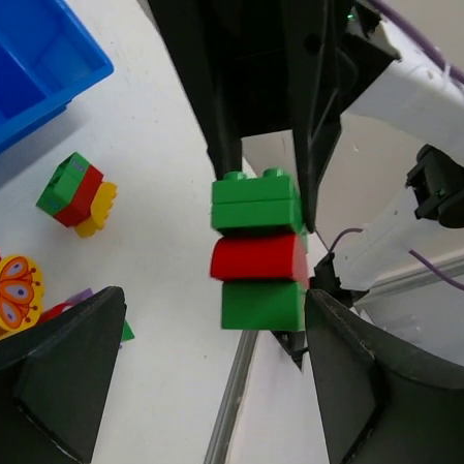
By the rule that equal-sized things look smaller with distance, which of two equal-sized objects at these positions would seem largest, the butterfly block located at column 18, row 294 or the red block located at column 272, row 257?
The red block
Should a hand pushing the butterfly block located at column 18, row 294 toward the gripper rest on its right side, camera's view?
No
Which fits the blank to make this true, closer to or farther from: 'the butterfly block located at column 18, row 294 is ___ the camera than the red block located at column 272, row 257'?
Farther from
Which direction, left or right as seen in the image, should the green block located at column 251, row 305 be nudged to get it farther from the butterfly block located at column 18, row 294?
Right
